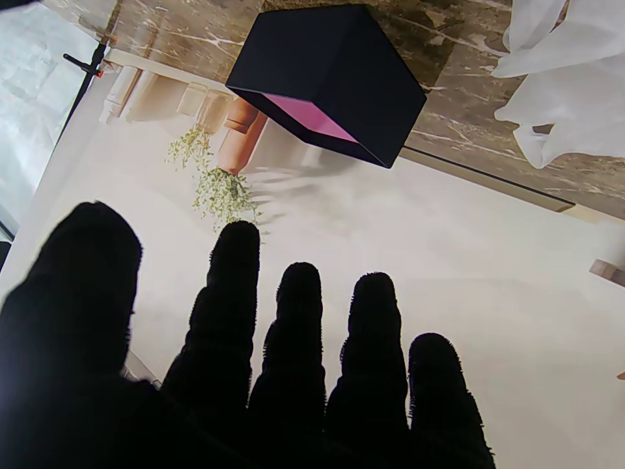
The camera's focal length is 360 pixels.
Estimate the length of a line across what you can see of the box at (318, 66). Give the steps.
Physical size ≈ 17.5 cm
Edges: (250, 32), (418, 116)
Size in the image = √((418 - 250)² + (116 - 32)²) = 188 px
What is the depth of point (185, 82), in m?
0.849
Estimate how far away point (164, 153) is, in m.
0.870
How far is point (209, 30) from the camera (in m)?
0.445
